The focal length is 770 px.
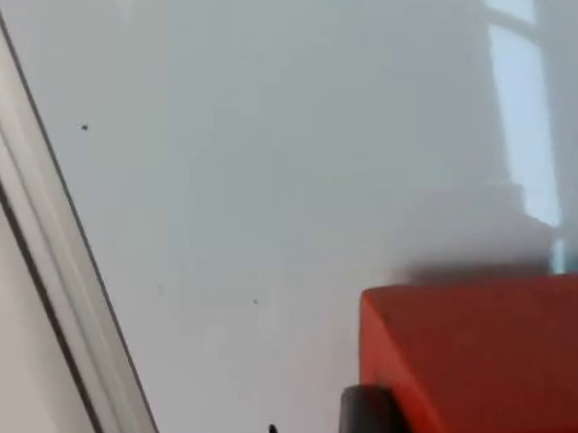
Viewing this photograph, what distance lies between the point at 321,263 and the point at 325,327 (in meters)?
0.01

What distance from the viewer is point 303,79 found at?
157 mm

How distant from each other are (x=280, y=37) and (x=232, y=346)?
6.7cm

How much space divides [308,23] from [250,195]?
37 mm

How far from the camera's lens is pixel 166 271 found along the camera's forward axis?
0.16 m

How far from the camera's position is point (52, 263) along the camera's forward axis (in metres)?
0.16

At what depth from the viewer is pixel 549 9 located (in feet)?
0.54

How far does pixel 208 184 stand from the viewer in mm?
159

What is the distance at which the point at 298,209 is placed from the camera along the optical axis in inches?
6.47

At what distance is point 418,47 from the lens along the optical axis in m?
0.16

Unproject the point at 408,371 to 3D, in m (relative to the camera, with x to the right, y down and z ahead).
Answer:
(0.016, 0.021, 0.104)

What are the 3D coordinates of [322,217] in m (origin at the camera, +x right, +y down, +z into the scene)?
(0.007, 0.000, 0.166)

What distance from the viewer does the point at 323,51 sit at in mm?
157

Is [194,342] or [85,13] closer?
[85,13]

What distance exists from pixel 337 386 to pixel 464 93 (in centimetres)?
7.1

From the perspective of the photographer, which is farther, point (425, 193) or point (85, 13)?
point (425, 193)

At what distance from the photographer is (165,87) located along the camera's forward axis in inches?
6.01

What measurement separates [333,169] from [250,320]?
0.124 feet

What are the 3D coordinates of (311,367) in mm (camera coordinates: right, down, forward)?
(5, 34, 174)

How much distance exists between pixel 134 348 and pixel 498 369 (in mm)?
88
